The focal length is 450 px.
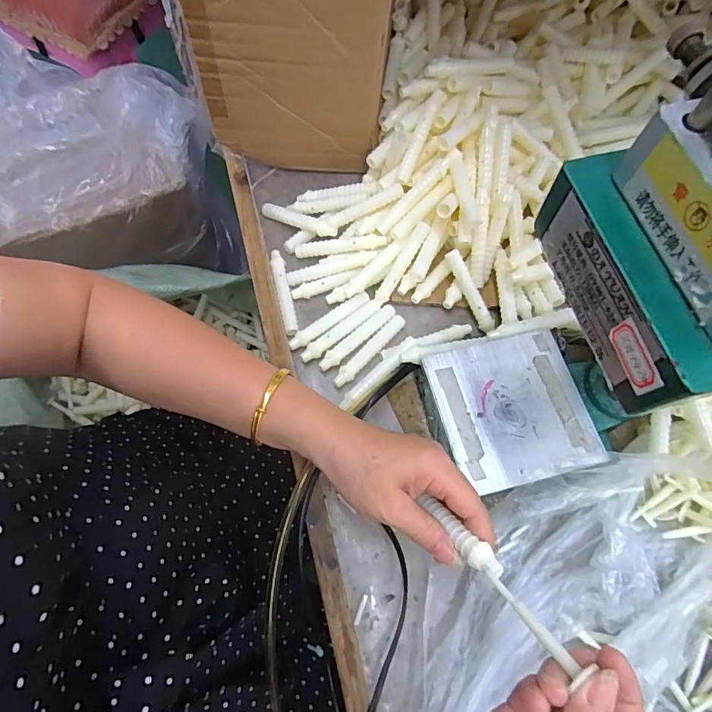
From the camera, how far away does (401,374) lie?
0.401 meters

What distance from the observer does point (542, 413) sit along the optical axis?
0.368m

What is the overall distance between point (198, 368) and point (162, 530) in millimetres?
116

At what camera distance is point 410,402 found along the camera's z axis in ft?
1.369

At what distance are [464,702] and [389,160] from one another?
0.469 meters

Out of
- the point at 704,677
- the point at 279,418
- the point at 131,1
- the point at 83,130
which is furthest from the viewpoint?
the point at 131,1

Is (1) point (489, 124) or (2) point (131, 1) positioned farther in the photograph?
(2) point (131, 1)

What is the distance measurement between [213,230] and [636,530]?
89.5 centimetres

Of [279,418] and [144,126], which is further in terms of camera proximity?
[144,126]

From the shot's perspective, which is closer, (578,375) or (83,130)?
(578,375)

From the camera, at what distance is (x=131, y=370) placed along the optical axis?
30.4 cm

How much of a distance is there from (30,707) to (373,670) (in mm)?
245

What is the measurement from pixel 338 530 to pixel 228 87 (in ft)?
1.360

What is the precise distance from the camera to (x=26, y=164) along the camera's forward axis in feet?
2.525

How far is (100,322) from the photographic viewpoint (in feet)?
0.982

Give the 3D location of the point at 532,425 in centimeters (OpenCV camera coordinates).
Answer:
(14.4, 5.7, 36.4)

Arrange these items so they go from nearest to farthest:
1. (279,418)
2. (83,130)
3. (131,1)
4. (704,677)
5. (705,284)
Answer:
(705,284), (279,418), (704,677), (83,130), (131,1)

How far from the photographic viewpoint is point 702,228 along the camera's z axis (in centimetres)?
13.3

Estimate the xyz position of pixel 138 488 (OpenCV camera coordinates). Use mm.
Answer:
(-159, 97, 327)

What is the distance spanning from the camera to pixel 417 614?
351 millimetres

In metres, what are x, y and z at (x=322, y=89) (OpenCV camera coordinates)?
(-0.031, -0.248, 0.416)

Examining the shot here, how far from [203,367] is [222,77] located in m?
0.286

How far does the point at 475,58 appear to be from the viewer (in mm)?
449
